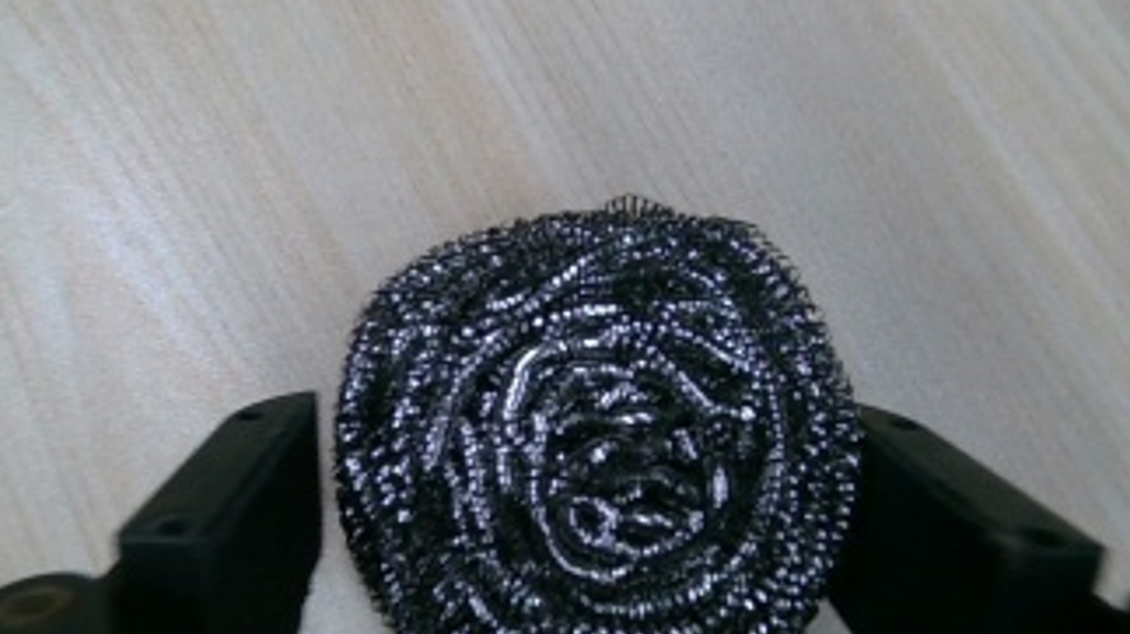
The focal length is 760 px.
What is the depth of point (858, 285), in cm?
11.2
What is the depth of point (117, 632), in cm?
6.0
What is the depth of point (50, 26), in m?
0.118
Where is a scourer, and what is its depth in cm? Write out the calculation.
Pixel: (599, 429)
Opposite edges: (342, 522), (856, 416)
Size in the image = √((856 − 342)² + (522 − 416)²) = 525 px
Real size ≈ 4.8 cm
Depth = focal length × real size / size in the image = 760 × 4.8 / 525 = 6.9 cm
